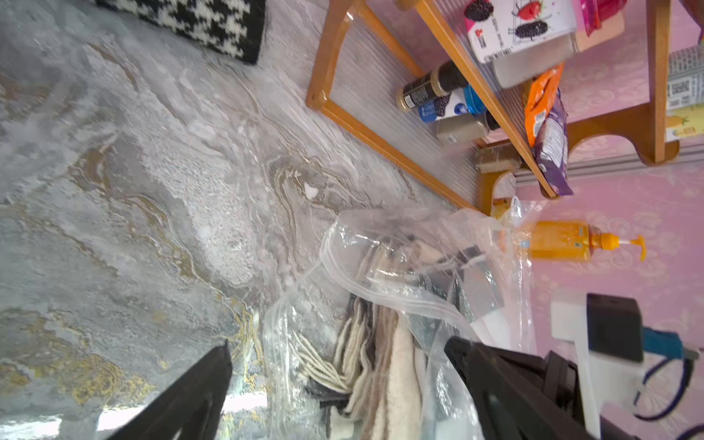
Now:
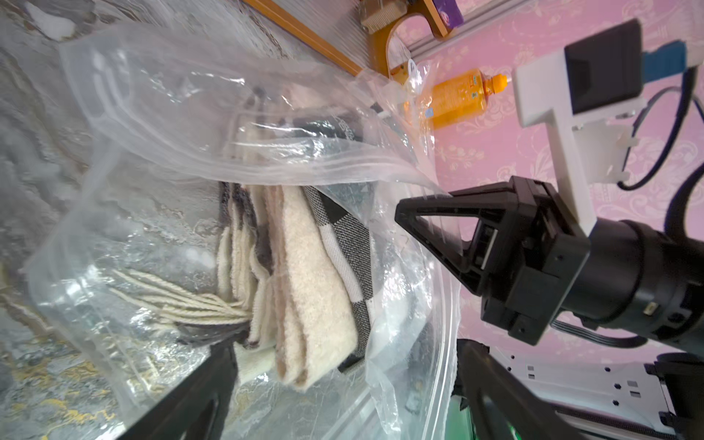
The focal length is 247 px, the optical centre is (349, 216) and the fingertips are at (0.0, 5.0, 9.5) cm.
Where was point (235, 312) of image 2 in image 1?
[340, 383]
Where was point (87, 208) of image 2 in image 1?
[294, 292]
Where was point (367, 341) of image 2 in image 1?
out of view
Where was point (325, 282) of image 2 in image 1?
[409, 392]
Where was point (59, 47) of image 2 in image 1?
[309, 204]
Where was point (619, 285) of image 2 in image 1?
out of view
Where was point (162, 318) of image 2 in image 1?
[304, 371]
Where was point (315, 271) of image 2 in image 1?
[405, 381]
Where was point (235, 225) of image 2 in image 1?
[357, 319]
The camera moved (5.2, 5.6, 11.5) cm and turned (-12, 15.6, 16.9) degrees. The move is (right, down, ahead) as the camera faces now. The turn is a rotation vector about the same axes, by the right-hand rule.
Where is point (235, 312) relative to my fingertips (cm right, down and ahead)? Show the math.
Match in image 1: (340, 383)
Lens distortion: small
Corrected for the turn = (340, 383) rotated by (12, -15.6, -16.9) degrees = (314, 324)
Shift in x = 314 - 235 = 79 px
Pixels from centre = 314 - 349 = -35 px
Depth = (focal length · move right - pixels from centre · move ahead) / shift = (247 · 5.2 - (-35) · 11.5) / 79 = (1284.4 - (-402.5)) / 79 = 1686.9 / 79 = 21.4 cm
Right of the camera ≈ -9.8 cm
Down from the camera ≈ 7.8 cm
Offset = (right, down, depth) - fingertips = (-9.8, 7.8, 21.4) - (0.0, 5.0, 9.5) = (-9.8, 2.8, 11.9) cm
Between the fingers? no
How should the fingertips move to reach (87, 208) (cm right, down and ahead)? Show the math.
Match in image 1: (294, 292)
Lens distortion: small
Corrected for the turn = (294, 292) rotated by (12, -15.6, -16.9) degrees = (242, 266)
Shift in x = 242 - 87 = 155 px
Pixels from centre = 242 - 349 = -107 px
Depth = (focal length · move right - pixels from centre · move ahead) / shift = (247 · 5.2 - (-107) · 11.5) / 155 = (1284.4 - (-1230.5)) / 155 = 2514.9 / 155 = 16.2 cm
Right of the camera = (x - centre x) · depth / focal length = (87 - 349) · 16.2 / 247 = -17.2 cm
Down from the camera = (y - centre y) · depth / focal length = (208 - 216) · 16.2 / 247 = -0.5 cm
Offset = (right, down, depth) - fingertips = (-17.2, -0.5, 16.2) - (0.0, 5.0, 9.5) = (-17.2, -5.5, 6.7) cm
Between the fingers? no
